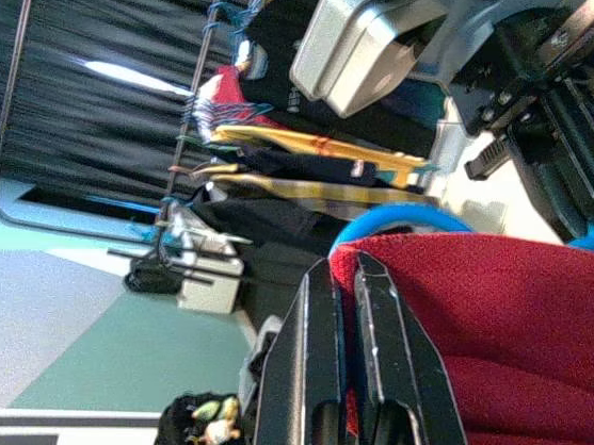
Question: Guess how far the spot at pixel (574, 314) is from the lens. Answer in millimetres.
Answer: 106mm

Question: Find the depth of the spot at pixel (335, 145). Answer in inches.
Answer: 41.3in

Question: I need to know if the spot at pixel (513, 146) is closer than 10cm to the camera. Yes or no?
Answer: no

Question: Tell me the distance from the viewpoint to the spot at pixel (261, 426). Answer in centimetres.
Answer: 6.6cm

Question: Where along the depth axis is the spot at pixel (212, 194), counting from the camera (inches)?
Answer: 42.4in

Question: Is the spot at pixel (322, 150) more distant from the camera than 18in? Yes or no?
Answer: yes

